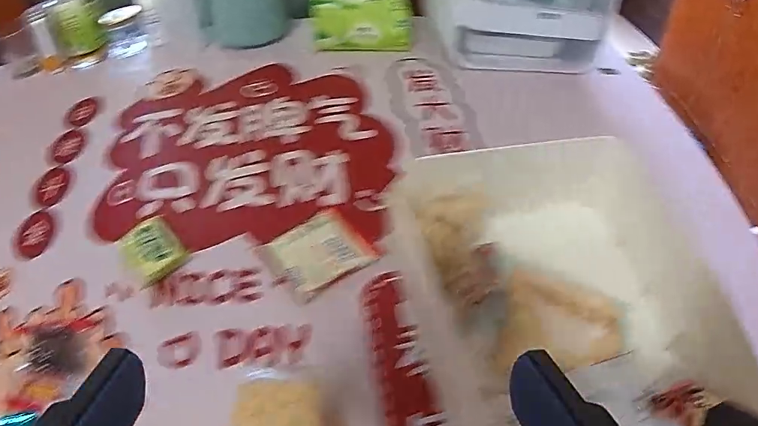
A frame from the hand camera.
A snug case is made for the green tissue box at 363,19 and another for the cream pack at 322,255. Which case should the gripper reach for to store the green tissue box at 363,19, the smaller box or the bigger box? Answer: the bigger box
If you counted objects on each side of the photo's vertical midline, which side's count, left or right, would leave out the green-labelled bottle at 78,7? Answer: right
In an upside-down mirrored copy of this picture, flipped only top to bottom, which half holds the green-labelled bottle at 78,7: right or left? Answer: left
